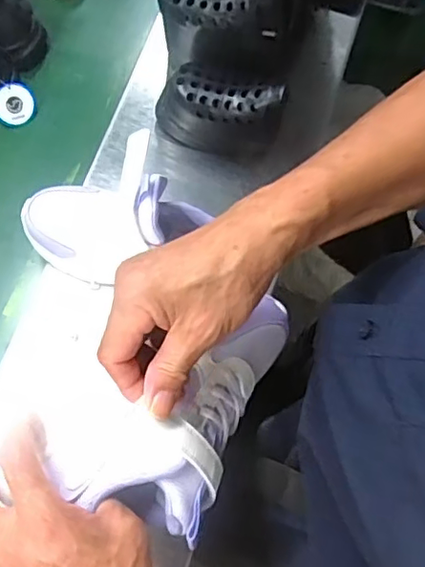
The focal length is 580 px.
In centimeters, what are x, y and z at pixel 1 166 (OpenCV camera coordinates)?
(-24.8, -13.7, 65.2)

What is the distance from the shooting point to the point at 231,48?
58.6 cm

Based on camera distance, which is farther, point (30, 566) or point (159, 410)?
point (159, 410)

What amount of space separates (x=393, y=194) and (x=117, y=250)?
0.30 m

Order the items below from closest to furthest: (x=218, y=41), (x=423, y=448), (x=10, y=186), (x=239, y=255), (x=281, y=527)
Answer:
(x=423, y=448), (x=239, y=255), (x=281, y=527), (x=218, y=41), (x=10, y=186)

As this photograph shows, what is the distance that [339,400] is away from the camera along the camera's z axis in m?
0.37

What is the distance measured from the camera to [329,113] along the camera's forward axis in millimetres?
754

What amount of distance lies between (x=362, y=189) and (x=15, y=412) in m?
0.39

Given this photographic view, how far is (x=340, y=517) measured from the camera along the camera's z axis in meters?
0.37

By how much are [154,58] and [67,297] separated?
0.985 feet

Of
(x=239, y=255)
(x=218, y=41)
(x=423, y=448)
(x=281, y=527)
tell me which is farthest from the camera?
(x=218, y=41)

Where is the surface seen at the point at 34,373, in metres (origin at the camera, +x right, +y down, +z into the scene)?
(-0.182, 0.092, 0.568)

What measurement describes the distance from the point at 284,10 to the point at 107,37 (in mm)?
287

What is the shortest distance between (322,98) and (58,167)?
0.34 metres

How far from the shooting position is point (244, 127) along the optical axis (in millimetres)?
598

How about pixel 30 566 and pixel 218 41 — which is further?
pixel 218 41

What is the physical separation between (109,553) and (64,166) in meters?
0.48

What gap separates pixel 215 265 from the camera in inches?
12.72

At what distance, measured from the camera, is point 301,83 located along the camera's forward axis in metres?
0.73

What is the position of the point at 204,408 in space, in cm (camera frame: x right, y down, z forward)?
(-0.7, 8.3, 38.3)

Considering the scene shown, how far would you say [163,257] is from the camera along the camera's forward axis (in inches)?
12.92

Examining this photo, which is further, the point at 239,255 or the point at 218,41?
the point at 218,41

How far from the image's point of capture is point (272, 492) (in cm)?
49.5
